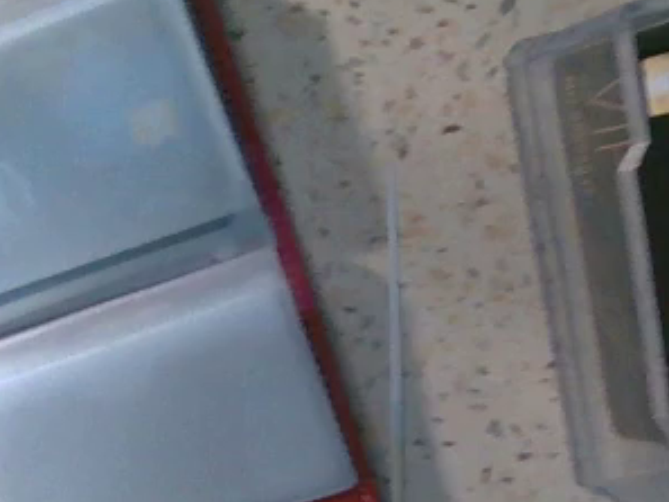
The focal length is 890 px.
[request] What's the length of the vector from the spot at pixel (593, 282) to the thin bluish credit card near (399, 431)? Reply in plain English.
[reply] Roughly 5.8 centimetres.
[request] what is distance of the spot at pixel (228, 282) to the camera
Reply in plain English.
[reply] Close to 20.8 centimetres.
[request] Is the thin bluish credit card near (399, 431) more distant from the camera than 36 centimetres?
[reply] no
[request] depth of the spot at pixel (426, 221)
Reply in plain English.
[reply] Roughly 20.8 centimetres.
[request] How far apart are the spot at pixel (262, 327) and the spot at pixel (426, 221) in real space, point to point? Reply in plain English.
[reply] About 4.6 centimetres.
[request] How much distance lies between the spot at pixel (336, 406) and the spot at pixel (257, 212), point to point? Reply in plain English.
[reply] 4.9 centimetres or so.
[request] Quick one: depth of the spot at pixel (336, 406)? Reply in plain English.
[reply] 21.0 centimetres.
